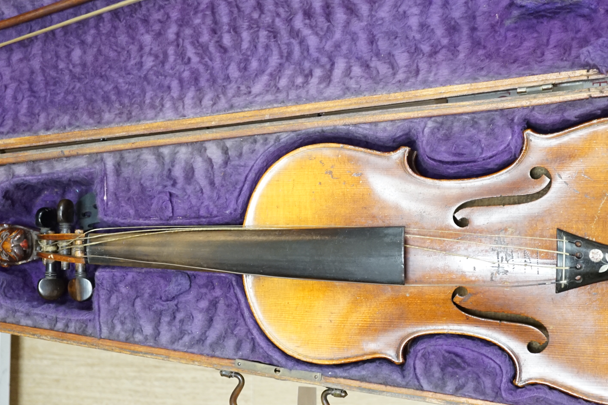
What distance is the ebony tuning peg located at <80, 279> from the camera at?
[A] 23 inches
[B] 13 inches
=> [A]
